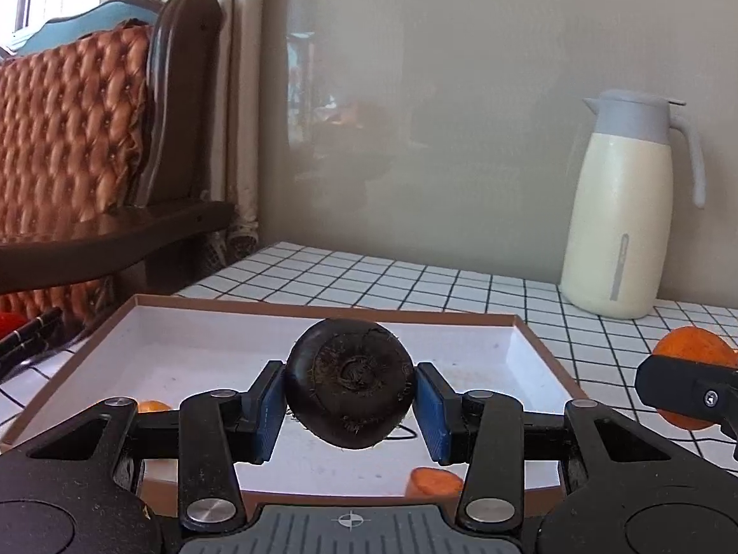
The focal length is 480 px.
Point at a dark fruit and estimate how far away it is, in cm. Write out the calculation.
Location: (349, 374)
Edges: (299, 339), (399, 422)
Size in pixels = √((399 − 299)² + (422 − 339)²) = 130 px
Real size ≈ 3.9 cm
Depth = focal length × real size ÷ size in pixels = 480 × 3.9 ÷ 130 = 14.4 cm
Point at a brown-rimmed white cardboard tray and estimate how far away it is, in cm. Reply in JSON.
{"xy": [169, 348], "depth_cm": 37.4}
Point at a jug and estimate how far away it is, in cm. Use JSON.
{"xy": [621, 217], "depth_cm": 47.6}
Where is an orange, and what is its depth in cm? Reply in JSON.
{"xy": [692, 343], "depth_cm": 14.5}
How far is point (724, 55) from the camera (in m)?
0.484
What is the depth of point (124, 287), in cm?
59.3
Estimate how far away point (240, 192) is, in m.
0.740
